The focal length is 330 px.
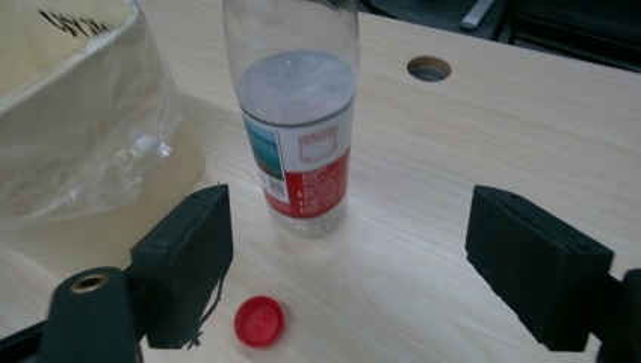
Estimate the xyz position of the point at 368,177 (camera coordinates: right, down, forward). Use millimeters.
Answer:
(42, -3, 290)

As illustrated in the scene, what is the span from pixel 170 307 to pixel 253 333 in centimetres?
17.1

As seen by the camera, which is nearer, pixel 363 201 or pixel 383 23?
pixel 363 201

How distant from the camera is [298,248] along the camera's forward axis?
255mm

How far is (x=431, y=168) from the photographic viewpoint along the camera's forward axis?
29.2 cm

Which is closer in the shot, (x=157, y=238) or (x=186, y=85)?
(x=157, y=238)

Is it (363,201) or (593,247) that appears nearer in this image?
(593,247)

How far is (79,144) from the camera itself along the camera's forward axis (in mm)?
184

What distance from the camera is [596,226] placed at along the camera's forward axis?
0.826 feet

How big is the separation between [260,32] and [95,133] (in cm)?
12.4

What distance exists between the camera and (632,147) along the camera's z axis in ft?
0.96

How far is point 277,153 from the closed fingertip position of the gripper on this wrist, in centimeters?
7.5

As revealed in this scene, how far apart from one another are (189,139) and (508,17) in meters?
0.95

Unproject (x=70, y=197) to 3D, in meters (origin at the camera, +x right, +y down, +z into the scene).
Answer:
(-0.144, 0.009, 0.188)

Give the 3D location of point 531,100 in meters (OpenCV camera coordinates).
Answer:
(0.217, -0.083, 0.336)

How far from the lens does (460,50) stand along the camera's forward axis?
15.44 inches

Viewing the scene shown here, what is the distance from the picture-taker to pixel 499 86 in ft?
1.15

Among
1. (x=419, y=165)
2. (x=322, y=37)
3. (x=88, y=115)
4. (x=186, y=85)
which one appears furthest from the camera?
(x=186, y=85)

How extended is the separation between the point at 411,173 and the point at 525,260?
0.721 ft

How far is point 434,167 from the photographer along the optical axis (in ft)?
0.96

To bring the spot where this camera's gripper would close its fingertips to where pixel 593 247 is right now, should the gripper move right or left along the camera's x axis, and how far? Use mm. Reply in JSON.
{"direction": "right", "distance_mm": 45}

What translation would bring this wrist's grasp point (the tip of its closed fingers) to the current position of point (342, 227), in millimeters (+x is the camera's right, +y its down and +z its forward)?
(9, 31, 151)

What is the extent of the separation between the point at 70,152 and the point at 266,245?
141 mm

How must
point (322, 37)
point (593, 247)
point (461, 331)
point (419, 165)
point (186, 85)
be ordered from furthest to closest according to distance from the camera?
point (186, 85), point (419, 165), point (461, 331), point (322, 37), point (593, 247)

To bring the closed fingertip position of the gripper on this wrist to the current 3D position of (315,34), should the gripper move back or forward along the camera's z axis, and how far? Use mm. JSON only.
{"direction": "forward", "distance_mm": 26}

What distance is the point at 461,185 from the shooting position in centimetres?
28.0

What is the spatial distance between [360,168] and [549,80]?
238 mm
